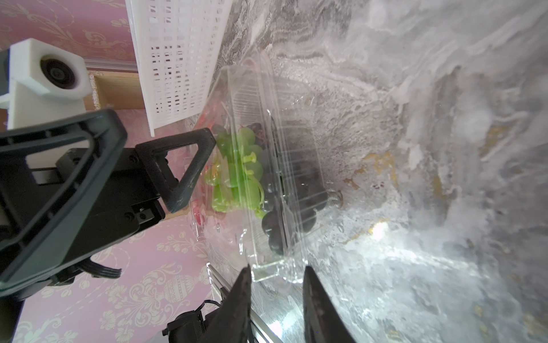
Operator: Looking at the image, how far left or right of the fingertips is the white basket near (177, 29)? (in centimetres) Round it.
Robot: 11 centimetres to the left to line up with the white basket near (177, 29).
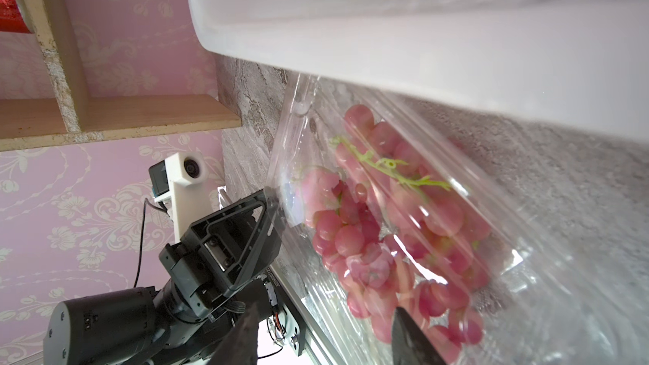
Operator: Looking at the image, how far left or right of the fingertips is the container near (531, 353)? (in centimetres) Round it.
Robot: 11 centimetres to the right to line up with the container near (531, 353).
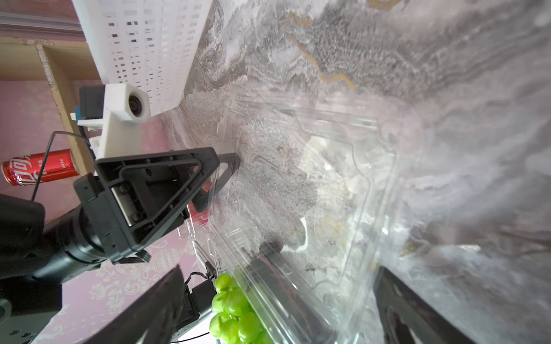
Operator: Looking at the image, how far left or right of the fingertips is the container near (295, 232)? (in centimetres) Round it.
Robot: 2 centimetres to the right to line up with the container near (295, 232).
